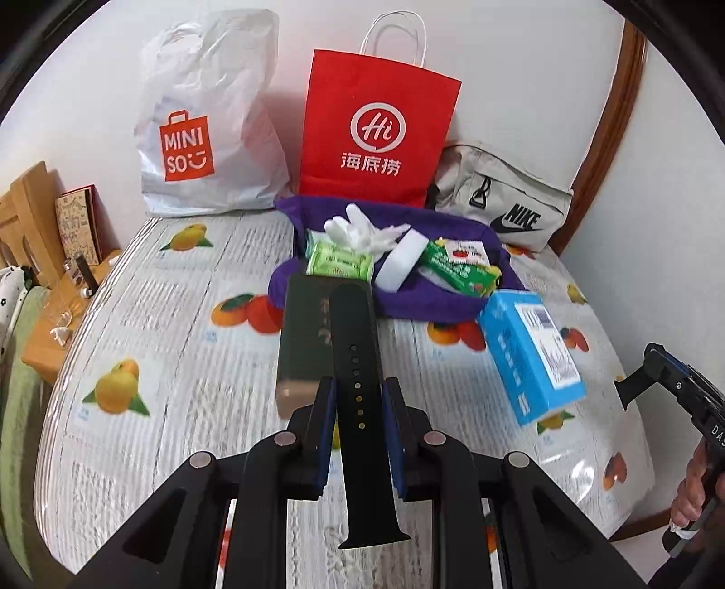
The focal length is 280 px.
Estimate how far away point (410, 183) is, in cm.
43.4
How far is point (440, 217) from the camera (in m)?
0.46
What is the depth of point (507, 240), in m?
0.51
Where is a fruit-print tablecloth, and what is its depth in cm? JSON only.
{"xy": [159, 363], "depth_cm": 22.4}
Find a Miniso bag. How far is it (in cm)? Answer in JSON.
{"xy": [204, 132], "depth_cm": 25.8}
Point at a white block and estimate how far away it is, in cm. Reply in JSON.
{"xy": [401, 263], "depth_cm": 30.6}
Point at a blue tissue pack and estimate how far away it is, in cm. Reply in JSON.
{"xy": [530, 358], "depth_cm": 24.9}
